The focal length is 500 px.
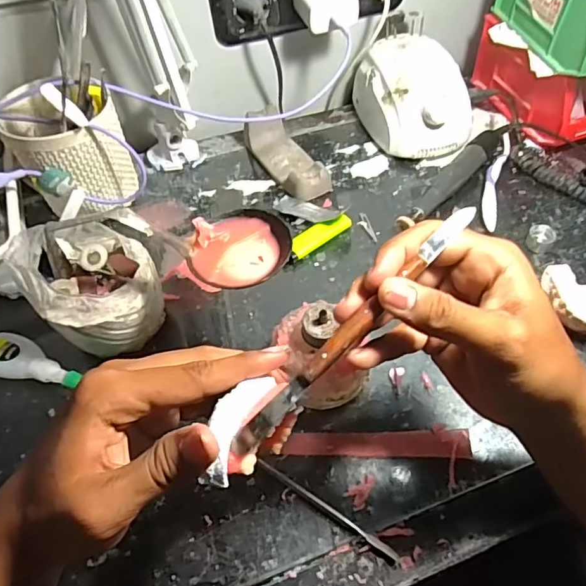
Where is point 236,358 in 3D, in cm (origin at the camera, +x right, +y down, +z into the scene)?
(-2.9, 3.4, 26.8)

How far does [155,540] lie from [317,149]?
41.6 centimetres

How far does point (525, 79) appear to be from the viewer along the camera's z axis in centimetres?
55.2

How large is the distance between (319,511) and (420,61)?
457mm

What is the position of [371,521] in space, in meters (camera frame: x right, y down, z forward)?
(0.053, 0.152, 0.337)

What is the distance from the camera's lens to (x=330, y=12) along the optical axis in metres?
0.49

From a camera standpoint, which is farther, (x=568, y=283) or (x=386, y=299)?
(x=568, y=283)

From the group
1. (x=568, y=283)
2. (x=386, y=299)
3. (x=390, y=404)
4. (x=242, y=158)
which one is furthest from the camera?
(x=242, y=158)

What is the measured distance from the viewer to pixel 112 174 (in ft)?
1.58

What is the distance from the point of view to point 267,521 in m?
0.34

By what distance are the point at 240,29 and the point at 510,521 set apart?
0.51 m

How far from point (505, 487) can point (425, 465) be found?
5.7 centimetres

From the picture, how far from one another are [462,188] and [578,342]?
0.19 m

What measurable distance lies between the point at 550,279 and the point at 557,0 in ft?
0.92

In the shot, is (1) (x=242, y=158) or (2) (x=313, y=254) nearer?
(2) (x=313, y=254)

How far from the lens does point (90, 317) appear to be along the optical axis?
0.37 meters

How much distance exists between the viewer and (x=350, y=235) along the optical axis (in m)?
0.49

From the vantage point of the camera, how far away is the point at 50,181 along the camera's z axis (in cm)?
44.4

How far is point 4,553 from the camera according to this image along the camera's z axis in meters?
0.24

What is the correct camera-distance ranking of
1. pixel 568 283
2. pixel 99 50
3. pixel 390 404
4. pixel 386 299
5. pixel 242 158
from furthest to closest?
pixel 242 158 > pixel 99 50 > pixel 568 283 > pixel 390 404 > pixel 386 299

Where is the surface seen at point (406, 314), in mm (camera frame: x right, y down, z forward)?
(57, 11, 246)

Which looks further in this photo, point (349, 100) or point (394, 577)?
point (349, 100)

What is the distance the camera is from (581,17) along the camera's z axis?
1.435 feet
